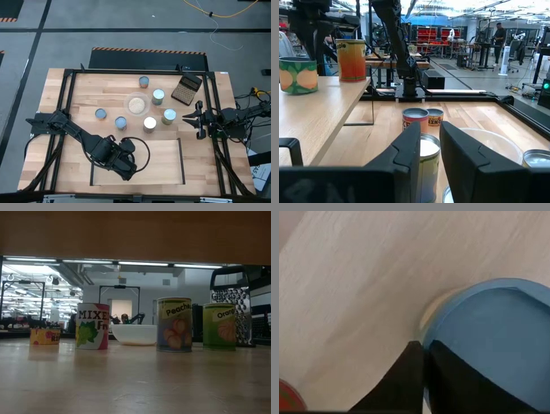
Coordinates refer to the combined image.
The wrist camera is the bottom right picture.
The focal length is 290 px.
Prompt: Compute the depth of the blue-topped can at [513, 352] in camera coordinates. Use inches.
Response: 4.7 in

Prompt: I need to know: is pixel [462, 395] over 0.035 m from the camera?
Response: yep

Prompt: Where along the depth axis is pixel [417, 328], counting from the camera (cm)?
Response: 16.7 cm

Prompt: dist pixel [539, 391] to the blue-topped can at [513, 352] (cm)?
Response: 2.0 cm

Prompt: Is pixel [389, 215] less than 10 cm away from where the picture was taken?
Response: nope

